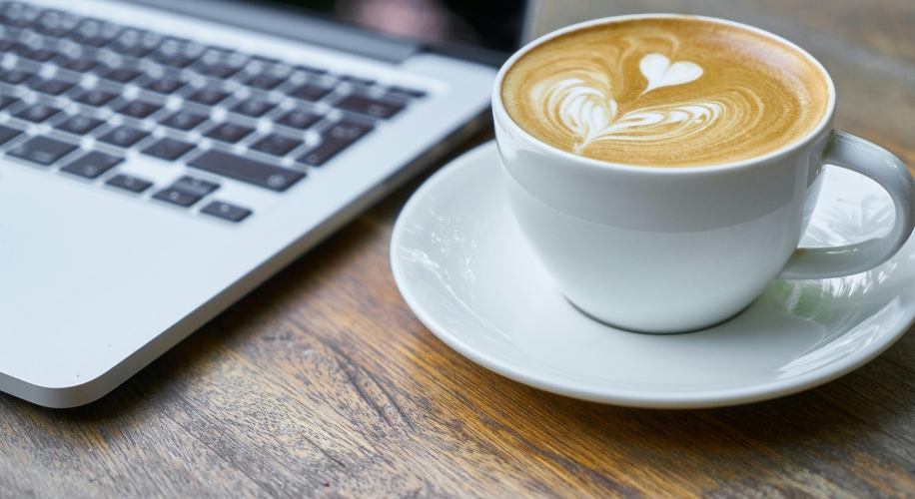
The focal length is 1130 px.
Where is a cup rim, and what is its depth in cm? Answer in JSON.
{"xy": [659, 169], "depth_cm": 29.4}
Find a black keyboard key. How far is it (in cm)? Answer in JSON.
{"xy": [247, 170], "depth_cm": 39.5}
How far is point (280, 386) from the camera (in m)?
0.326
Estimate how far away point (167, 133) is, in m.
0.426
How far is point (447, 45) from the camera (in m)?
0.488
